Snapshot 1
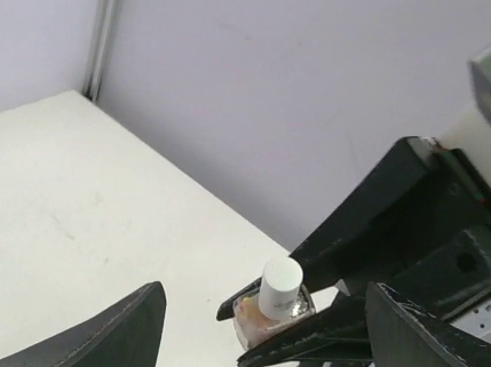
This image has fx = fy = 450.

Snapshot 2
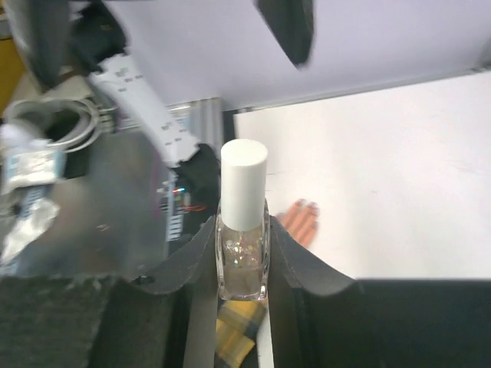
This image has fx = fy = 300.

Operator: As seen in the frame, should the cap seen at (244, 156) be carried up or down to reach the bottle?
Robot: down
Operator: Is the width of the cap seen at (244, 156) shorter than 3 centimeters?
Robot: yes
